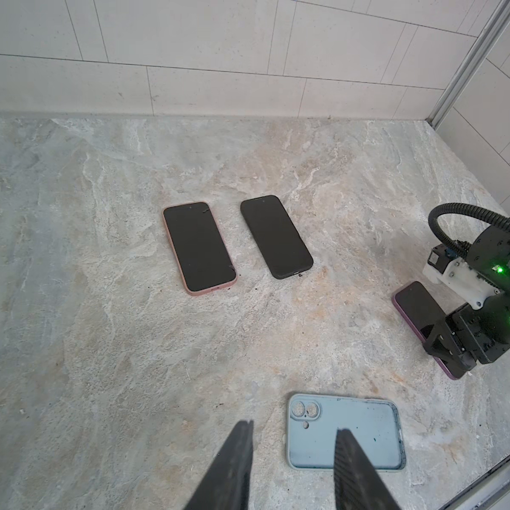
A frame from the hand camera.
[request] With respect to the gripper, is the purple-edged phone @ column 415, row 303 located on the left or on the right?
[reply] Right
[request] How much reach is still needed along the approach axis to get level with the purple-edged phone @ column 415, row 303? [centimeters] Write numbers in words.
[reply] Thirty-three centimetres
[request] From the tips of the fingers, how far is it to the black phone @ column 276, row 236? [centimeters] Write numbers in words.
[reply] Thirty-nine centimetres
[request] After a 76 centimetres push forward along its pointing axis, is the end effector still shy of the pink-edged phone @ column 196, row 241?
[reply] No
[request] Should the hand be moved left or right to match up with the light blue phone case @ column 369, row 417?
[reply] Right
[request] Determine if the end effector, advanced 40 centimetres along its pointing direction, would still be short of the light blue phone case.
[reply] No
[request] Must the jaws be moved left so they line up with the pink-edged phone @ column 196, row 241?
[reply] Yes
